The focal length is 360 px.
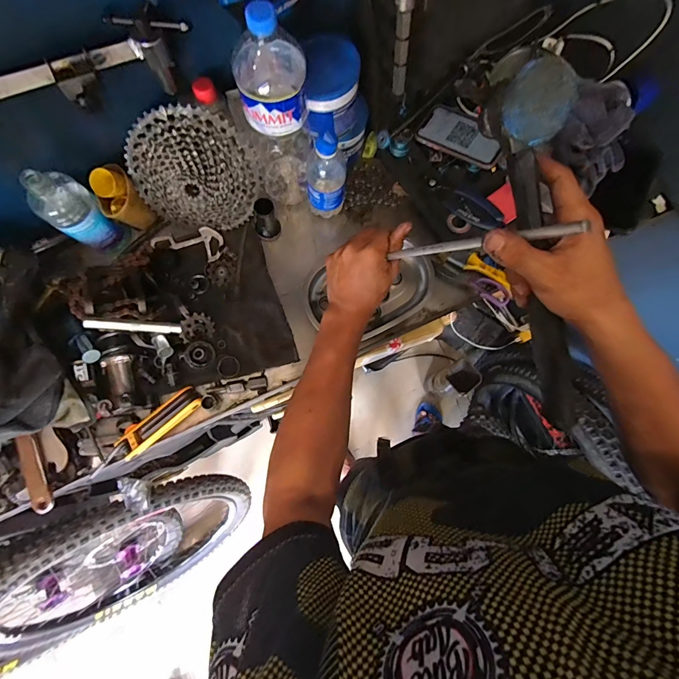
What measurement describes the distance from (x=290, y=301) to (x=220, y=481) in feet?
2.003

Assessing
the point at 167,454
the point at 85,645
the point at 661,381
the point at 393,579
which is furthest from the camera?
the point at 85,645

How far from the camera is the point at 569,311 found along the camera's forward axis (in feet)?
1.018

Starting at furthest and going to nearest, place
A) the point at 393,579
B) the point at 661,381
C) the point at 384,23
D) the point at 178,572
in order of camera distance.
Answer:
the point at 178,572 > the point at 384,23 > the point at 661,381 > the point at 393,579

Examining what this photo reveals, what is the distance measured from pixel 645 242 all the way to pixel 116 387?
97.7 centimetres

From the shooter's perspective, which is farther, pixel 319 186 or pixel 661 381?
pixel 319 186

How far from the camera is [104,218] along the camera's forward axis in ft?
1.865

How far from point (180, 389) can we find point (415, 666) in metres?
0.500

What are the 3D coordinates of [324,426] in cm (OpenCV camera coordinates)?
(-1.7, 9.7, 40.4)

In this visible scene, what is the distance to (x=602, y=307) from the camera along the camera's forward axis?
299mm

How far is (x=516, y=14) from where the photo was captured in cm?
58.6

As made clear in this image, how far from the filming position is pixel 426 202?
2.071ft

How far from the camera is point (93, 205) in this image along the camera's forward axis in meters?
0.554

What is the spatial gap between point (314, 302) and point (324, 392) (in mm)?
233

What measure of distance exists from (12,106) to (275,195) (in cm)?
35.8

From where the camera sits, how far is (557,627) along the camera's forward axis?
7.01 inches

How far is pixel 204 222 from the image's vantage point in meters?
0.627

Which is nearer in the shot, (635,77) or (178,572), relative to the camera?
(635,77)

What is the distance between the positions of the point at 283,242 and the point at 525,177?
442 millimetres

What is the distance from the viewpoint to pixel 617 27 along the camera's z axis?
1.931 feet

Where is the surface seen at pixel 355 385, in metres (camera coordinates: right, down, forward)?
(0.061, 0.177, 1.397)

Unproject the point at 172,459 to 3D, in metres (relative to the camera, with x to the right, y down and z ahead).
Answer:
(-0.385, 0.278, 0.838)

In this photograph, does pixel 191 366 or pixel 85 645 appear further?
pixel 85 645
